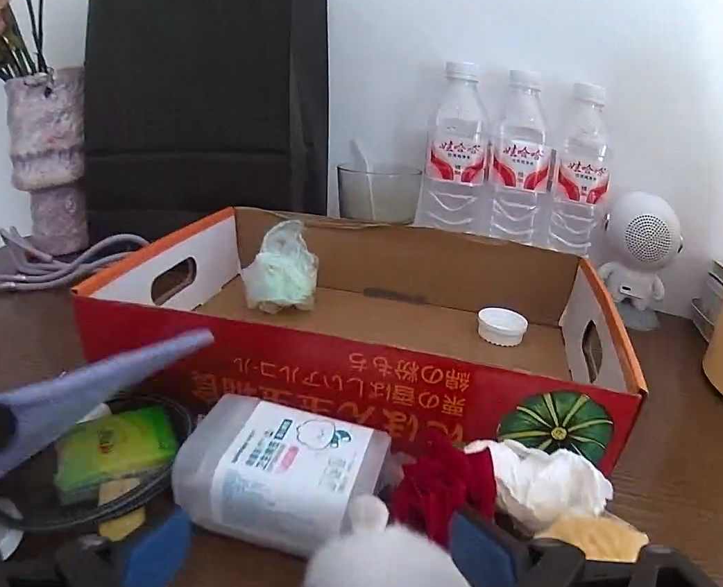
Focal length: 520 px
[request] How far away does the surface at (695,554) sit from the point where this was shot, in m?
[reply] 0.207 m.
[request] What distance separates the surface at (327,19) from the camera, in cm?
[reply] I'd say 50.5 cm.
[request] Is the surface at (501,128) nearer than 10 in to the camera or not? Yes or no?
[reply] no
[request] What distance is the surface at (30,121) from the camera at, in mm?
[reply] It's roughly 496 mm from the lens.
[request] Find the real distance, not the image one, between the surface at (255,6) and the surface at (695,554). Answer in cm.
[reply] It's about 52.2 cm.
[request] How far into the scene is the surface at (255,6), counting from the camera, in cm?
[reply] Roughly 41.5 cm.
